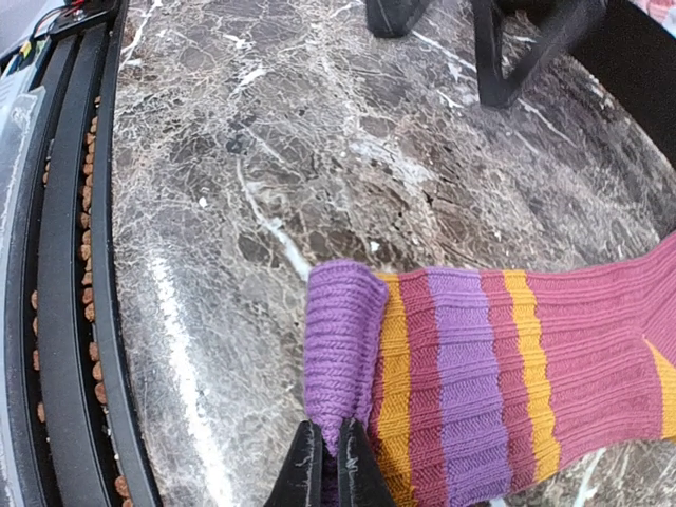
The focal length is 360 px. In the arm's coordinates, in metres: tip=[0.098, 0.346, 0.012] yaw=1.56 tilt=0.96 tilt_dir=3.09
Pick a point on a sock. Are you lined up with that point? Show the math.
Sock: pixel (484, 379)
Going straight down, the gripper lands at: (329, 437)
Gap right in the picture ≈ 0.049 m
Gap up in the picture ≈ 0.016 m
Picture right, in the arm's axes = (cos(yaw), sin(yaw)) = (cos(1.56), sin(1.56)) = (0.011, 1.000)
Picture up, in the arm's axes = (-sin(yaw), cos(yaw)) = (-1.000, 0.011)
Move = gap right × picture right + gap up × picture up = 0.049 × (0.011, 1.000) + 0.016 × (-1.000, 0.011) = (-0.015, 0.049) m
New position = tip + move = (0.098, 0.346) + (-0.015, 0.049) = (0.083, 0.395) m
Distance to move = √((-0.015)² + 0.049²) = 0.051 m
Lined up (within 0.02 m)? 0.051 ≥ 0.02, so no
